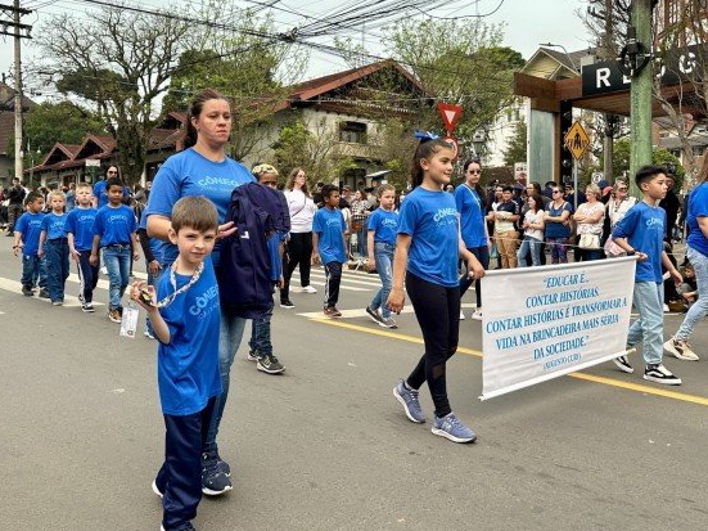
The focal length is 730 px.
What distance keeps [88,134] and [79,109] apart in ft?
34.6

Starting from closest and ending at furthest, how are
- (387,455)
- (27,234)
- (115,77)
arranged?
(387,455), (27,234), (115,77)

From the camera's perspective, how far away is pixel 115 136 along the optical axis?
4368 cm

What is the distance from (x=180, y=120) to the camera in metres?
41.0

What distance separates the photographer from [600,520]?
356 centimetres

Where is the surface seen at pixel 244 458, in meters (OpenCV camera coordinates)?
(-0.64, 1.12, 4.26)

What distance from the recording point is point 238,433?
469cm

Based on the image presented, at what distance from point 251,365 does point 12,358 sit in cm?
227

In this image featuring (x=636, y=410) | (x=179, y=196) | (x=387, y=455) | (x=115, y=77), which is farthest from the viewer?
(x=115, y=77)

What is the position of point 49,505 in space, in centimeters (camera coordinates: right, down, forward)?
(-150, 118, 356)

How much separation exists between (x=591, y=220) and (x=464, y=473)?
901 cm

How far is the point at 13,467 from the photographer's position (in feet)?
13.3

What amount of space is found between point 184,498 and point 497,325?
2.65 m

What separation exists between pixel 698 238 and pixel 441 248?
3.34 m

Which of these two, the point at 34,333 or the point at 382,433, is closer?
the point at 382,433

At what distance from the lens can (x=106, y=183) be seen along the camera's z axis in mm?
10127

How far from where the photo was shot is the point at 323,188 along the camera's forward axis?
1032cm

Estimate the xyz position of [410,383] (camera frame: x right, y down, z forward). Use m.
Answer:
(0.38, 0.80, 5.04)

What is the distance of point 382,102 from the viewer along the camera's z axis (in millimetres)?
40052

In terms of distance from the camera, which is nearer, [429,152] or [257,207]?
[257,207]

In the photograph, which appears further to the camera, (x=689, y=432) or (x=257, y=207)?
(x=689, y=432)

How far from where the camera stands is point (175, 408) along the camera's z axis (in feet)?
10.4

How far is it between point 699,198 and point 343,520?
4.69 meters
